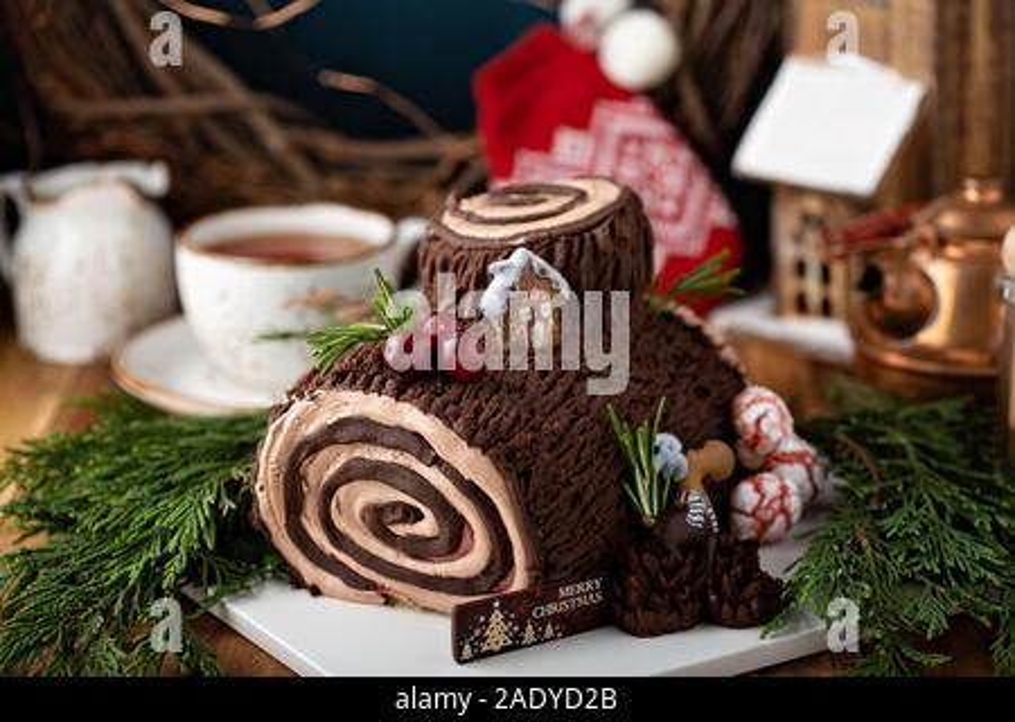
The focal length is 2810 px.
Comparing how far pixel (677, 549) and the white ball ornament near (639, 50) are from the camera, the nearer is pixel (677, 549).
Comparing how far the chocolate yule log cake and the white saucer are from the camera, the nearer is the chocolate yule log cake.
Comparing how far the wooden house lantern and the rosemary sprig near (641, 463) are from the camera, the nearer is the rosemary sprig.
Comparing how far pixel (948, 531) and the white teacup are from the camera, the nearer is pixel (948, 531).
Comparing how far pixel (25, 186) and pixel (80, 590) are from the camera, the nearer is pixel (80, 590).
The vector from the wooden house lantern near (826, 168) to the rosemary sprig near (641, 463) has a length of 319 mm.
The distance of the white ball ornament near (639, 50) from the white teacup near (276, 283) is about 233 mm.
